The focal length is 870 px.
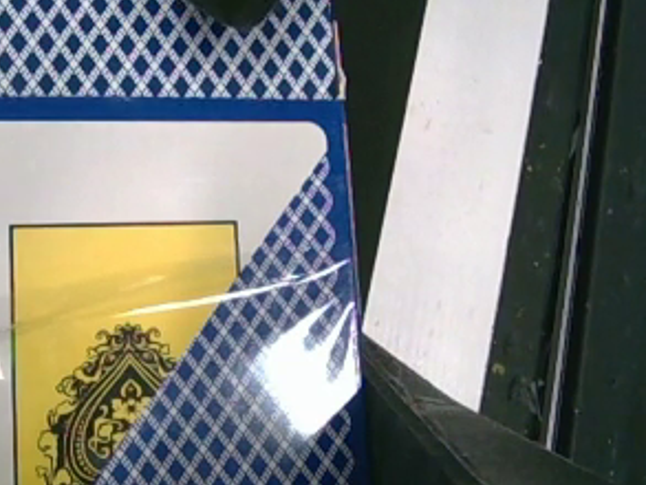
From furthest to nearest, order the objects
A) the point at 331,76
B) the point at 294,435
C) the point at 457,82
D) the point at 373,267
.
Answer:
1. the point at 457,82
2. the point at 373,267
3. the point at 331,76
4. the point at 294,435

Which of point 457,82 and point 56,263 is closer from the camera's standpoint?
point 56,263

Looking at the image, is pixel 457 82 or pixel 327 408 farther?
pixel 457 82

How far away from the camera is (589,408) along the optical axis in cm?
40.4

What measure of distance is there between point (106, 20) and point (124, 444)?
0.197ft

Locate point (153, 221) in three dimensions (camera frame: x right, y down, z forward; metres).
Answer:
(-0.023, -0.003, 0.117)

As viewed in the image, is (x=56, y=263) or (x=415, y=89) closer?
(x=56, y=263)

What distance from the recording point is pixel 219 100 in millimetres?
124

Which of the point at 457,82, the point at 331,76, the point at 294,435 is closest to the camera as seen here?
the point at 294,435

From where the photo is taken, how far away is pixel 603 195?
42.9 centimetres

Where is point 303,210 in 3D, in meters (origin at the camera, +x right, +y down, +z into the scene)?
(-0.003, -0.005, 0.124)

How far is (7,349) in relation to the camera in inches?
4.24

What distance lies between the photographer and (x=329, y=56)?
0.13 metres

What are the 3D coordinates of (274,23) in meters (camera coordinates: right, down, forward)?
(-0.008, -0.033, 0.130)

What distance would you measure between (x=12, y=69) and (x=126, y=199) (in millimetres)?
25

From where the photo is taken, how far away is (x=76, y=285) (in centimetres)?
11.2

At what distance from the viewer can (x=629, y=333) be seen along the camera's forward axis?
416mm

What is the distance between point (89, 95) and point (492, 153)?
12.61 inches

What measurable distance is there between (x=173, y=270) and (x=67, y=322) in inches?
0.63

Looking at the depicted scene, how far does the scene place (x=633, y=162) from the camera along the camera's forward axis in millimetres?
435

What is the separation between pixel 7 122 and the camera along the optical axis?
0.11m

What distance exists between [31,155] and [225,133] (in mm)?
27
